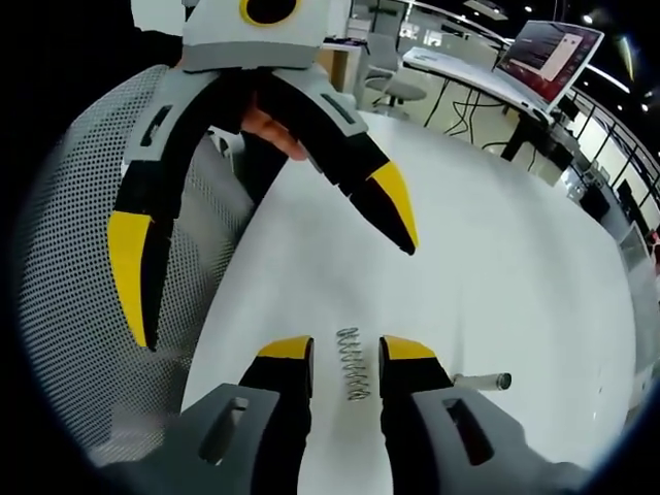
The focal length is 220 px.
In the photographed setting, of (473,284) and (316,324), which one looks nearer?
(316,324)

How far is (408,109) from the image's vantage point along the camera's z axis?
195.7 centimetres

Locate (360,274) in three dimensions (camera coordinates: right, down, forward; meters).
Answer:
(0.017, 0.026, 0.174)

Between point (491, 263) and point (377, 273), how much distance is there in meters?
0.133

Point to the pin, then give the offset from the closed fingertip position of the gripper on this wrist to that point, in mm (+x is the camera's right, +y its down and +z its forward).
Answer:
(481, 382), offset (87, 28, -29)

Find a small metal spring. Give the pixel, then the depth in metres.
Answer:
(355, 364), 0.134 metres

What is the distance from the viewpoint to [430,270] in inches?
7.19

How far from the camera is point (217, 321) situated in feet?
0.457

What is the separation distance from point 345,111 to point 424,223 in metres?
0.145

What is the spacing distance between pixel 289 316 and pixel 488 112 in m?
4.530

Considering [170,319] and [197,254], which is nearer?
[170,319]

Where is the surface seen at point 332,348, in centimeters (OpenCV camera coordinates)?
(-0.5, 7.4, 14.0)

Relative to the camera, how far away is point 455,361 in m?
0.138

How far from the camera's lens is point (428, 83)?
79.86 inches

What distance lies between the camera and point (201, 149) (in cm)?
14.4

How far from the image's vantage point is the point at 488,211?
9.43 inches

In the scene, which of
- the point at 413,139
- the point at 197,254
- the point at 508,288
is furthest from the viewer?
the point at 413,139

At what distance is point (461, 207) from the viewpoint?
9.27 inches

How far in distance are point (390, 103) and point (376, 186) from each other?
219.7 cm

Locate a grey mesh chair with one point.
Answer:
(93, 205)
